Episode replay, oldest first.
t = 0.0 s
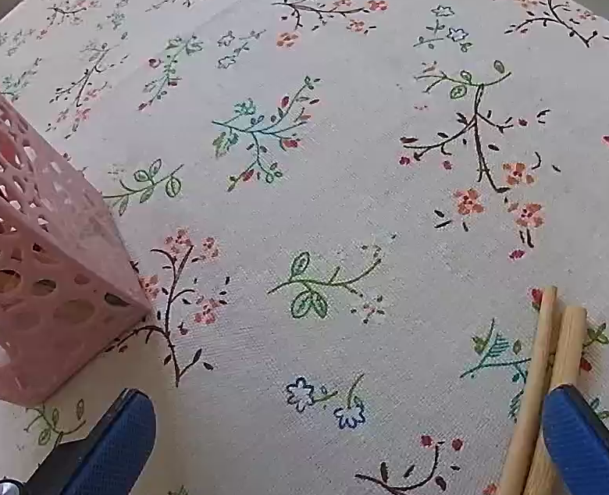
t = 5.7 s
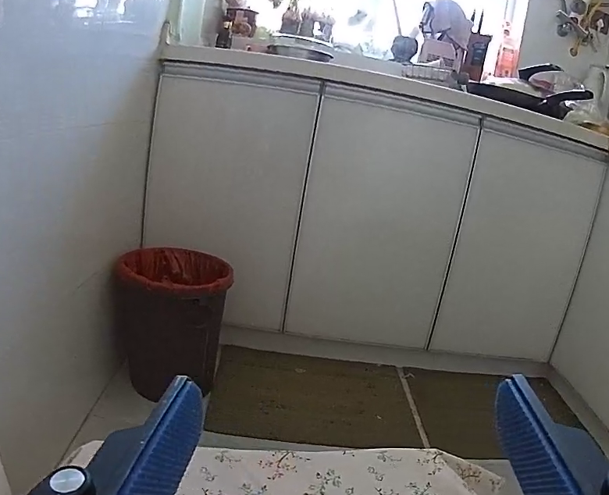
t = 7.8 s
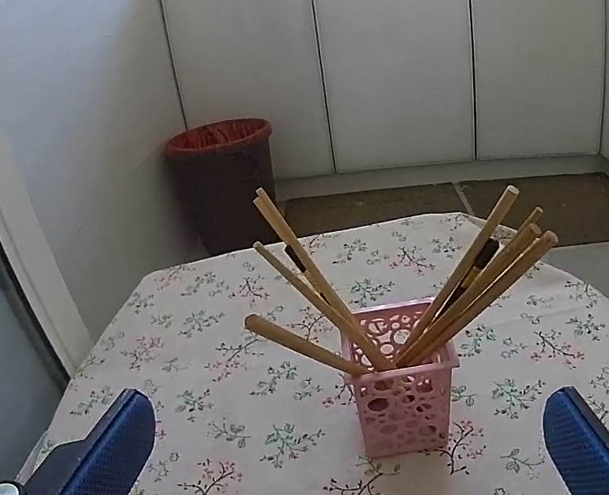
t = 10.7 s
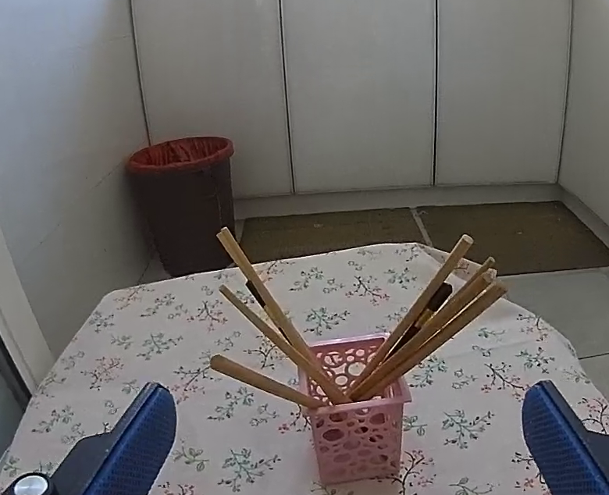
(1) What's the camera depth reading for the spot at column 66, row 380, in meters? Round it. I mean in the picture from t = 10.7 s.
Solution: Somewhere near 0.50 m.
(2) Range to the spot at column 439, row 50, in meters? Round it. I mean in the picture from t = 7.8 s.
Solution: Its depth is about 1.14 m.
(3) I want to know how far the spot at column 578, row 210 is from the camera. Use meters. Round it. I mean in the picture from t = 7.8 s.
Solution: The depth is 1.13 m.
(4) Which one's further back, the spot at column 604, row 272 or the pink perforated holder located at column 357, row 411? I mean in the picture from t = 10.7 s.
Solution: Farther: the spot at column 604, row 272
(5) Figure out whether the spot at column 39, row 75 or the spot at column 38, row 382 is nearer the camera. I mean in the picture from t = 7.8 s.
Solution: Pretty sure it's the spot at column 38, row 382.
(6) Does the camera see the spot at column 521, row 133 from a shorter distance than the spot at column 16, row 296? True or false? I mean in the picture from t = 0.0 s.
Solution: false
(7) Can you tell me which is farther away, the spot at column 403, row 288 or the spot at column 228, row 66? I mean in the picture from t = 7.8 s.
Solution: The spot at column 228, row 66 is farther.
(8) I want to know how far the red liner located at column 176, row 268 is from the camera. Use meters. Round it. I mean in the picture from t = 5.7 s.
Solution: I'd estimate 1.13 m.
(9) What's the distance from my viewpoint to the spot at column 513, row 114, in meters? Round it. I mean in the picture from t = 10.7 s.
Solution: About 1.23 m from the camera.
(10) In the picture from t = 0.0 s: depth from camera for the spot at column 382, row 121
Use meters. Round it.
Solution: The depth is 0.17 m.
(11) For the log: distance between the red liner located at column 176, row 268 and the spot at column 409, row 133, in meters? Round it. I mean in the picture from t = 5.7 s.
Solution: ~0.64 m
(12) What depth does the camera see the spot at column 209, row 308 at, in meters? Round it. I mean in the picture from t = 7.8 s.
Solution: About 0.57 m from the camera.
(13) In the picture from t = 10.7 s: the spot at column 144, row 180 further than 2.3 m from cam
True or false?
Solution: false
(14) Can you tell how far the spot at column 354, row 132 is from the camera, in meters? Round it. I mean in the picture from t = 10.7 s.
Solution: The depth is 1.28 m.
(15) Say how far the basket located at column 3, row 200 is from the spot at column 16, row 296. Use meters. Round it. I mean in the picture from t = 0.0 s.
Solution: roughly 0.03 m
